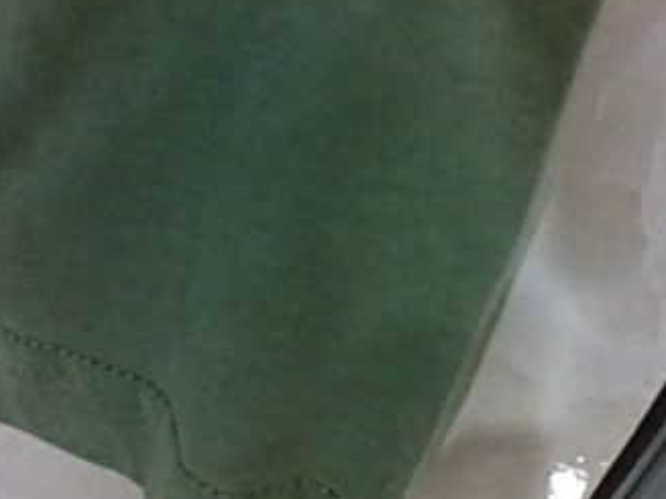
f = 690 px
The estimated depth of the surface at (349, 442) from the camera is 0.094 metres.
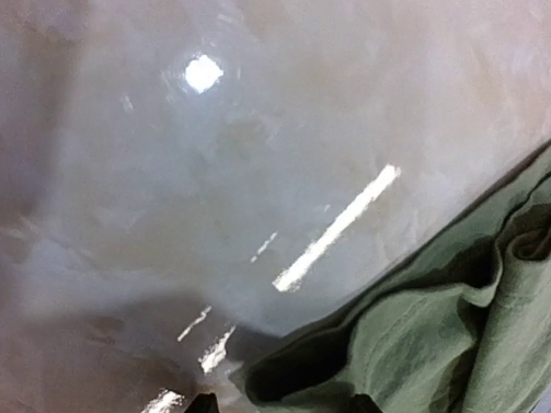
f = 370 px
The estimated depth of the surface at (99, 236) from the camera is 0.067 metres.
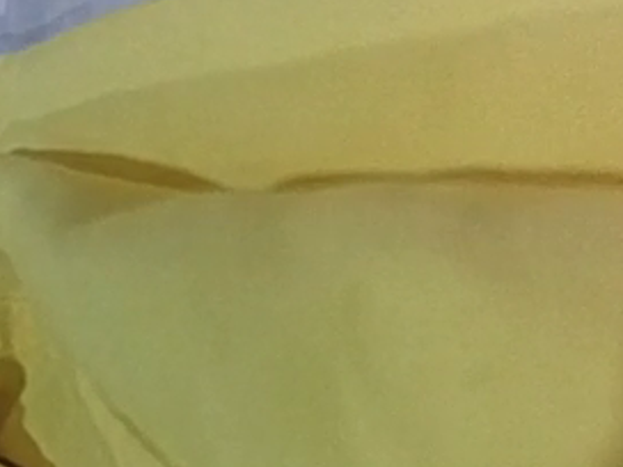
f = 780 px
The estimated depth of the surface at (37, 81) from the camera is 0.083 metres.
